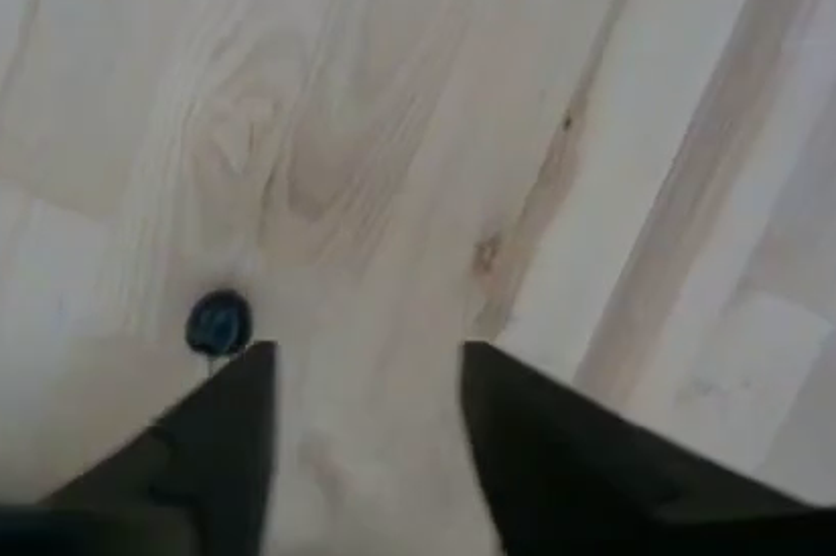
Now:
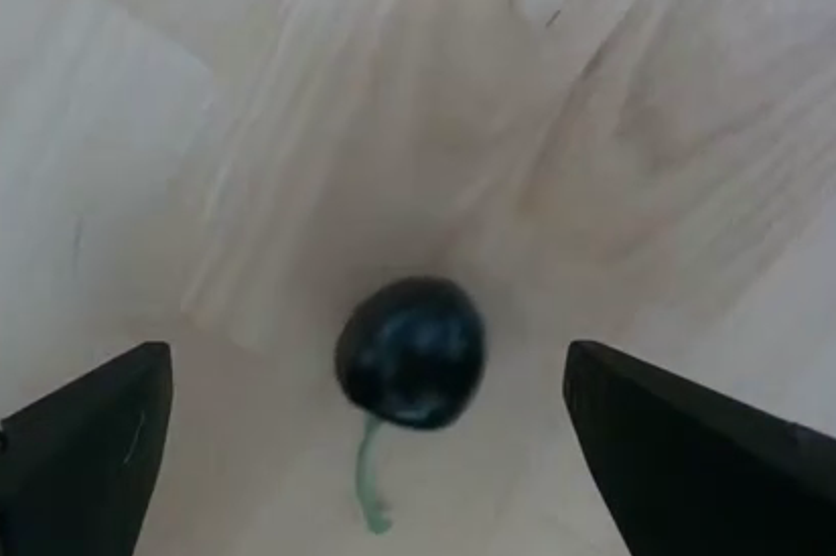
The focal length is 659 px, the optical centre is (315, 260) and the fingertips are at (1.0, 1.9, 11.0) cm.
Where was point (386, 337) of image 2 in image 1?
[204, 320]
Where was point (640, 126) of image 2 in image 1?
[298, 201]
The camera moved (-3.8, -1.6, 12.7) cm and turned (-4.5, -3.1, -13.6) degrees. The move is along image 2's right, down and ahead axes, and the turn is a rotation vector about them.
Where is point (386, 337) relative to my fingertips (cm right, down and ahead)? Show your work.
Same point in image 1: (204, 320)
Lens distortion: small
Corrected for the turn = (204, 320) rotated by (4.5, 3.1, 13.6) degrees = (236, 245)
Shift in x = 236 - 386 = -150 px
Pixels from centre = 236 - 315 = -79 px
Depth = (focal length × move right - pixels from centre × move ahead) / shift = (659 × (-3.8) - (-79) × 12.7) / (-150) = (-2504.2 - (-1003.3)) / (-150) = -1500.9 / (-150) = 10.0 cm
Right of the camera = (x - centre x) × depth / focal length = (386 - 315) × 10.0 / 659 = 1.1 cm
Down from the camera = (y - centre y) × depth / focal length = (337 - 260) × 10.0 / 659 = 1.2 cm
From the fingertips = (right, down, depth) - fingertips = (1.1, 1.2, 10.0) - (1.0, 1.9, 11.0) = (0.1, -0.7, -1.0) cm
Between the fingers? maybe
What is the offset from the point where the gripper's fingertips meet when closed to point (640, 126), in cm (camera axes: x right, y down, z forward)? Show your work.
Same point in image 1: (298, 201)
Lens distortion: small
Corrected for the turn = (298, 201) rotated by (4.5, 3.1, 13.6) degrees = (354, 151)
Shift in x = 354 - 640 = -286 px
Pixels from centre = 354 - 315 = 39 px
Depth = (focal length × move right - pixels from centre × move ahead) / shift = (659 × (-3.8) - 39 × 12.7) / (-286) = (-2504.2 - 495.3) / (-286) = -2999.5 / (-286) = 10.5 cm
Right of the camera = (x - centre x) × depth / focal length = (640 - 315) × 10.5 / 659 = 5.2 cm
Down from the camera = (y - centre y) × depth / focal length = (126 - 260) × 10.5 / 659 = -2.1 cm
From the fingertips = (right, down, depth) - fingertips = (5.2, -2.1, 10.5) - (1.0, 1.9, 11.0) = (4.2, -4.0, -0.5) cm
Between the fingers? no
